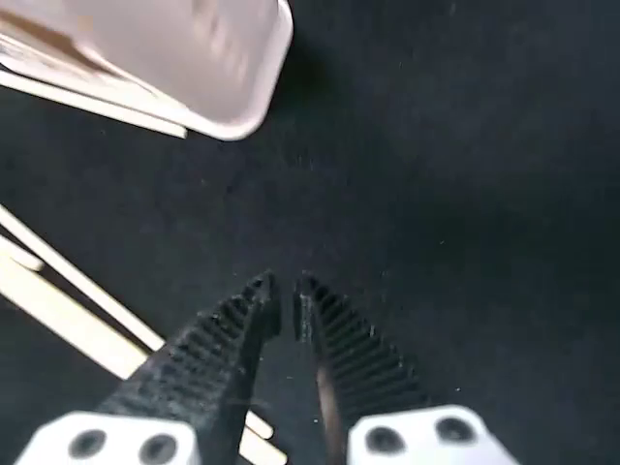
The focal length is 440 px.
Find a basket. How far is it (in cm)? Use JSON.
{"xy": [218, 68], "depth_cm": 16.5}
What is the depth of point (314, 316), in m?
0.115
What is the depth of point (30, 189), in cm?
21.6
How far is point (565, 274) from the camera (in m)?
0.202
